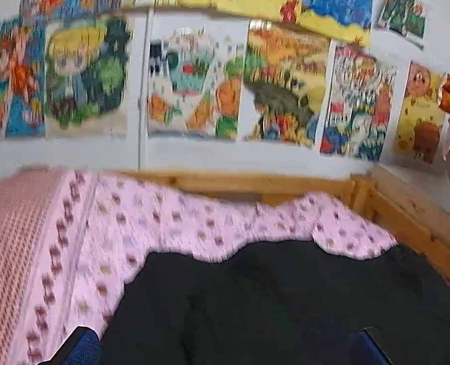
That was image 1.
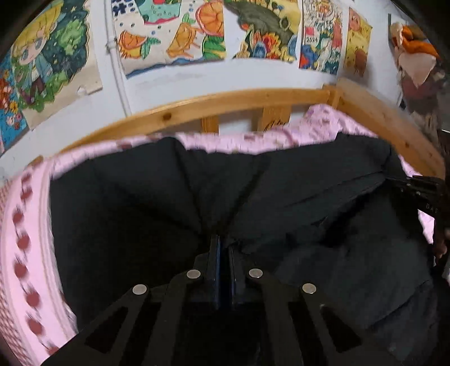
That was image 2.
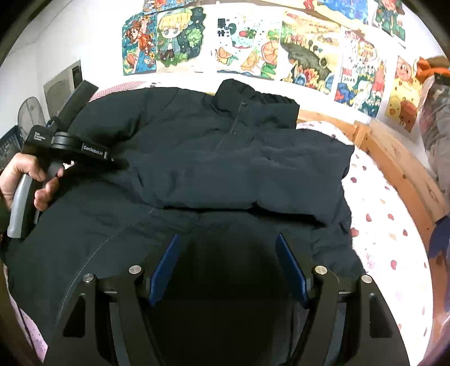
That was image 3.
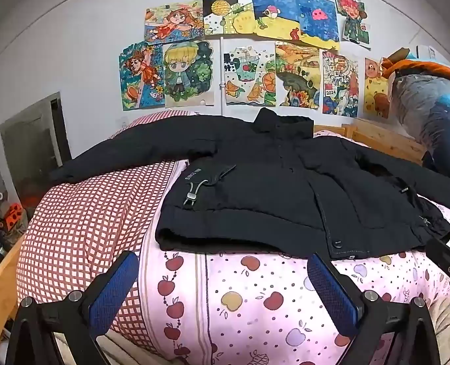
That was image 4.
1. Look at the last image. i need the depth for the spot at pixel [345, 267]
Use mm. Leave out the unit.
185
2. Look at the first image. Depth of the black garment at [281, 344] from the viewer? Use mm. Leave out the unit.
257
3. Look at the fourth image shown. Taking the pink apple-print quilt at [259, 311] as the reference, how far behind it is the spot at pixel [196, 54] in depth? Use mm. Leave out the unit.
709
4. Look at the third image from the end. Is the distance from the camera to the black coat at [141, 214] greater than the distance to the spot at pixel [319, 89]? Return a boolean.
false
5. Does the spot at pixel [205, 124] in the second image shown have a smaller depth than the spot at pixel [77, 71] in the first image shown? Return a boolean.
true
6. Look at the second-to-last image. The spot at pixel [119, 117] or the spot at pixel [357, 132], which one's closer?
spot at pixel [119, 117]
